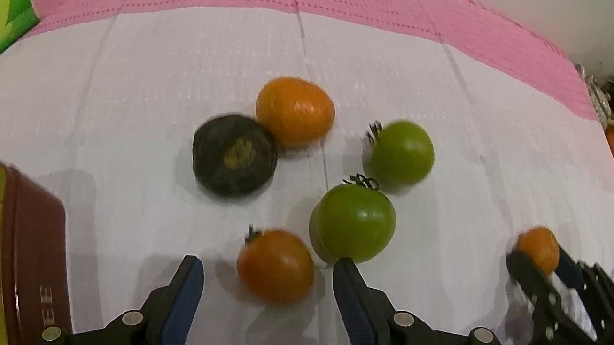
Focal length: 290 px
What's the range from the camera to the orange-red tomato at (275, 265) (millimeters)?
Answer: 106 mm
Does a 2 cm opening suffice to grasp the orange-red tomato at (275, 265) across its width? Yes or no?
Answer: no
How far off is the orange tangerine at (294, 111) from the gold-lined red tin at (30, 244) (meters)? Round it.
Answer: 0.14 m
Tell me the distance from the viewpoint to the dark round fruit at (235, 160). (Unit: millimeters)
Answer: 126 mm
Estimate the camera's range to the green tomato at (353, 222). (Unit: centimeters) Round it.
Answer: 11 cm
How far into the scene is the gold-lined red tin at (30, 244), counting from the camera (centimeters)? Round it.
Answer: 9 cm
